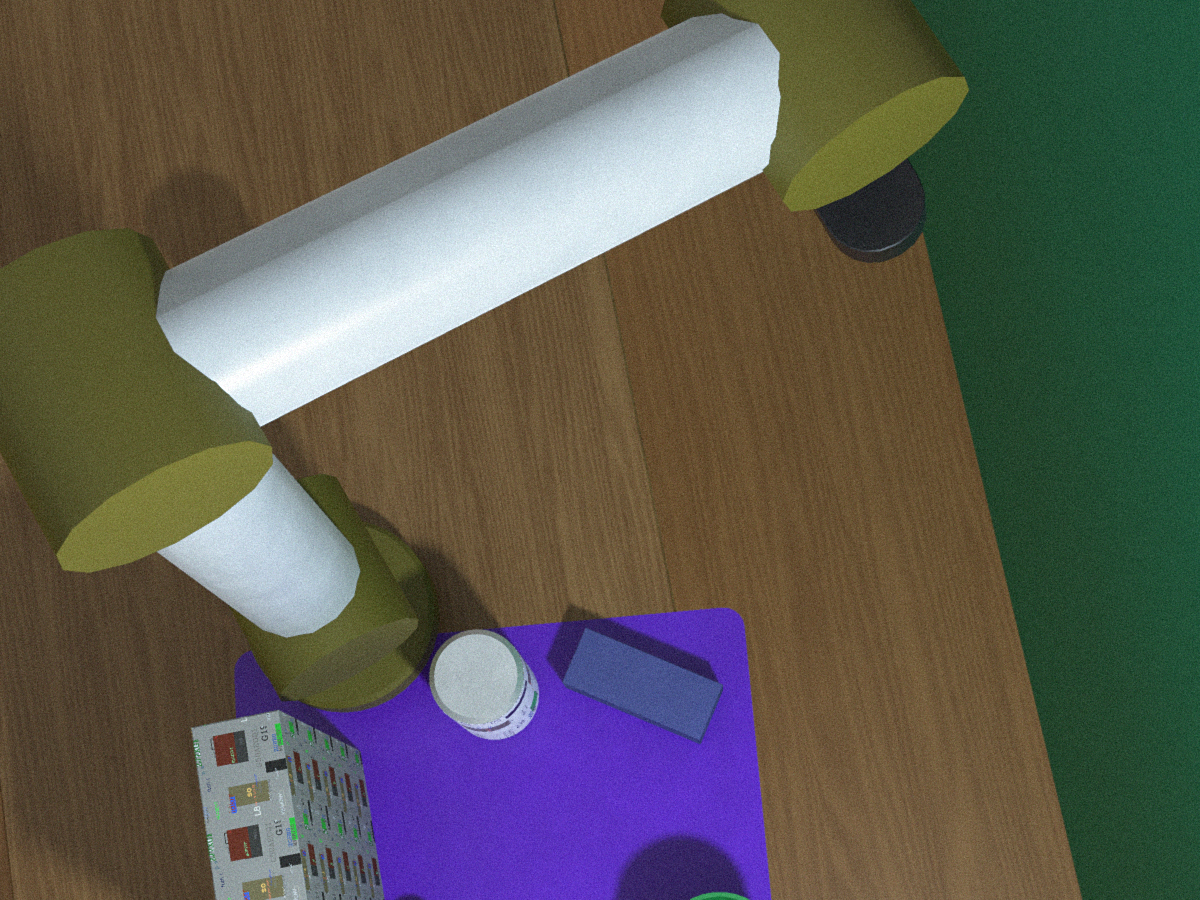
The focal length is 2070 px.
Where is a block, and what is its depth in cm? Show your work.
Location: (643, 685)
Edge pixels: (573, 657), (712, 714)
Span in the image = sqrt((712 - 573)^2 + (714 - 657)^2) = 150 px
True span: about 10.9 cm
Distance = focal length * true span / span in the image = 2070 * 10.9 / 150 = 150.4 cm
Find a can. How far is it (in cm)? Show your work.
Location: (484, 684)
Edge pixels: (452, 717), (517, 652)
Span in the image = sqrt((517 - 452)^2 + (717 - 652)^2) = 92 px
True span: about 6.3 cm
Distance = focal length * true span / span in the image = 2070 * 6.3 / 92 = 141.8 cm
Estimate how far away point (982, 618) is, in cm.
223.5
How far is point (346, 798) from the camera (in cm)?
144.5
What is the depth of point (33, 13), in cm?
170.4
